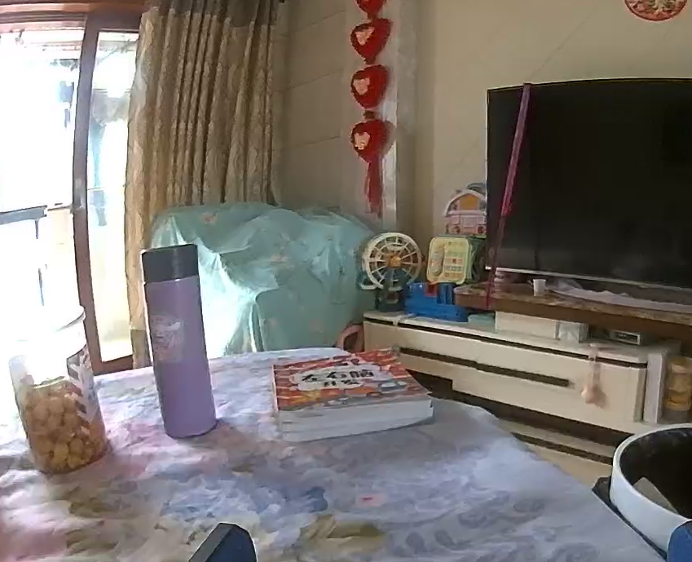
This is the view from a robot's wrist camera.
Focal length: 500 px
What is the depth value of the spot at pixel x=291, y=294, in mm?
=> 1933 mm
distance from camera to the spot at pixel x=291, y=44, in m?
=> 2.919 m
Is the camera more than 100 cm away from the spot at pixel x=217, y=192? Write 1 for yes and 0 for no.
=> 1
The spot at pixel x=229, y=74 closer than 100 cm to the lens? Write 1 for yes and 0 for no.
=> 0
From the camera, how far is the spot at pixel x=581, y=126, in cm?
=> 151.9 cm
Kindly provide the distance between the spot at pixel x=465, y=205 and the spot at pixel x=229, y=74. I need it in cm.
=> 160.5 cm
